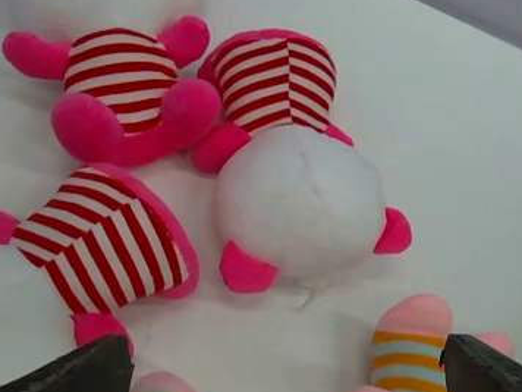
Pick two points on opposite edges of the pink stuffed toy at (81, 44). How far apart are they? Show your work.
Physical span ≈ 13.4 cm
Edge pixels: (3, 50), (208, 36)
Apparent span = √((208 − 3)² + (50 − 36)²) = 205 px
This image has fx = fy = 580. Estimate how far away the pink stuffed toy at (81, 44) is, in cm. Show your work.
Depth = focal length × physical span / apparent span = 580 × 13.4 / 205 = 37.9 cm
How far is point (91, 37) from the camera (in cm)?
37.2
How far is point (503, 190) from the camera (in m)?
0.530
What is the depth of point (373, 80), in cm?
52.0
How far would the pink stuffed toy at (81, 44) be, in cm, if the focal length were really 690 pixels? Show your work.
Depth = focal length × physical span / apparent span = 690 × 13.4 / 205 = 45.1 cm
